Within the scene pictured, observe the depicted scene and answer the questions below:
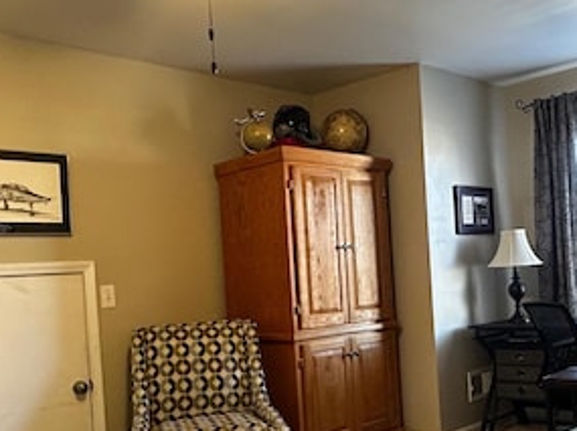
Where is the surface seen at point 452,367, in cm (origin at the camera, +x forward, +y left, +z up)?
(427, -111, -103)

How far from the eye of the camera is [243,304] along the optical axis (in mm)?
4171

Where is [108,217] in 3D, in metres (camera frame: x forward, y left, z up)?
(3.92, 1.02, -0.03)

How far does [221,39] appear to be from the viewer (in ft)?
12.5

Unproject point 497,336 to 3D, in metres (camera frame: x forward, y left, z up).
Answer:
(4.26, -1.42, -0.83)

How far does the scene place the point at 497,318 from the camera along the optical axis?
15.4 ft

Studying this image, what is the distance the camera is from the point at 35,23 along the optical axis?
139 inches

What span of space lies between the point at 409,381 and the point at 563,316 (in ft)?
3.71

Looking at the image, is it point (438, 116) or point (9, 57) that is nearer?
point (9, 57)

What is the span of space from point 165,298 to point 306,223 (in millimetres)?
979

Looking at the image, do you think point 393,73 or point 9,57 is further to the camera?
point 393,73

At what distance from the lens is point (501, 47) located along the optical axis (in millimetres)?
4142

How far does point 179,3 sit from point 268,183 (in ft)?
3.74

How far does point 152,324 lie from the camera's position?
400cm

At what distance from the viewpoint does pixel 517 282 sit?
455 centimetres

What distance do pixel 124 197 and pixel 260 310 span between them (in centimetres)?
104

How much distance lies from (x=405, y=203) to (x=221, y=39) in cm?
157

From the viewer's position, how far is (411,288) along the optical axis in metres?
4.35

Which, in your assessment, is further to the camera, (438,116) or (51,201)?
(438,116)

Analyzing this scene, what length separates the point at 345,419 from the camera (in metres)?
3.96

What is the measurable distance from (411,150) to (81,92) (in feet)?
6.71
